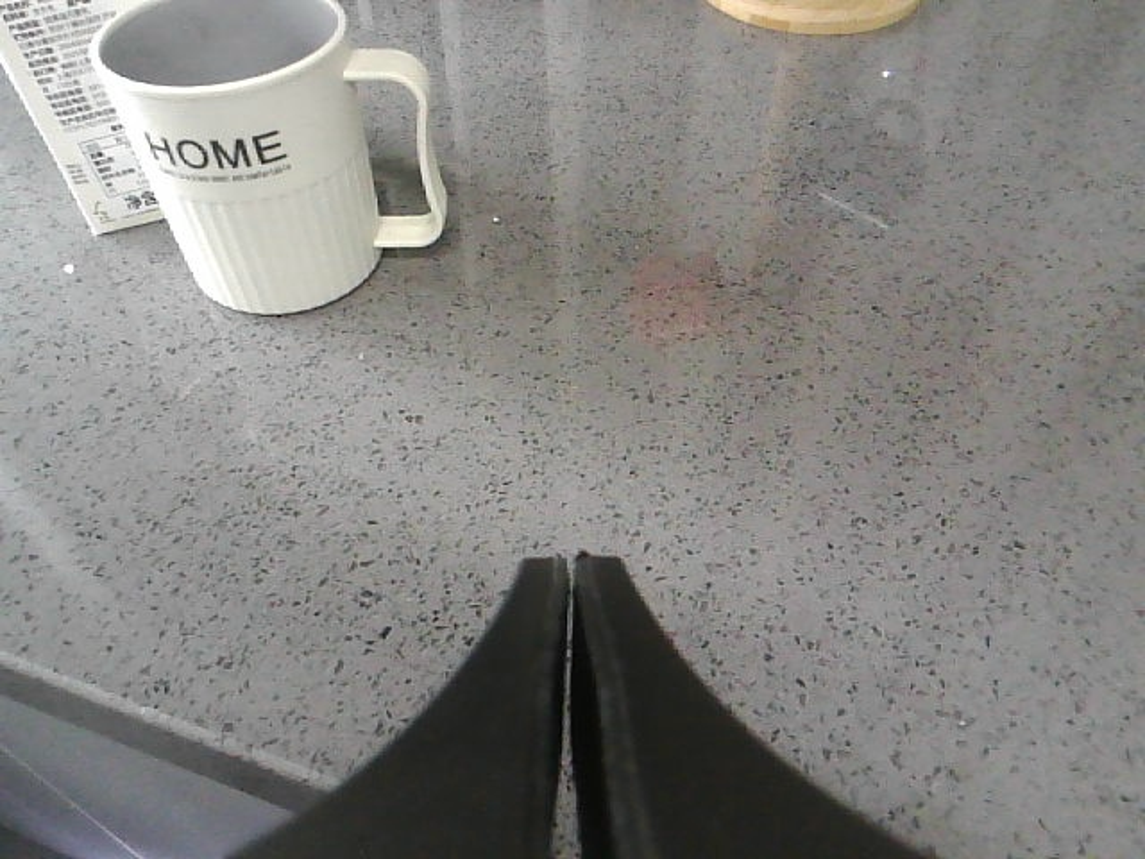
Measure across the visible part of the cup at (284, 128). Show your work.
Physical span ≈ 10.4 cm
Edges: (155, 190), (421, 64)
Apparent span = √((421 − 155)² + (190 − 64)²) = 294 px
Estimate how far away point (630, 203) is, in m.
0.398
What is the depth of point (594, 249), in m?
0.375
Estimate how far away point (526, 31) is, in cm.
50.5
